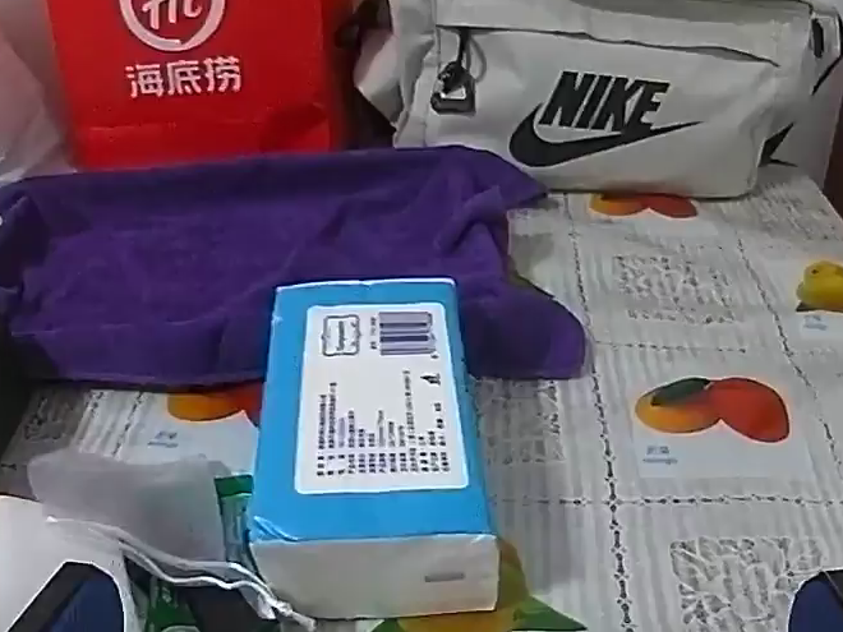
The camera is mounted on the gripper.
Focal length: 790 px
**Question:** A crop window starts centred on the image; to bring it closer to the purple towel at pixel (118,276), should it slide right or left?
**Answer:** Left

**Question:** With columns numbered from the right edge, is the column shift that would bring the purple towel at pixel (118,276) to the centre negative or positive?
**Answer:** Negative

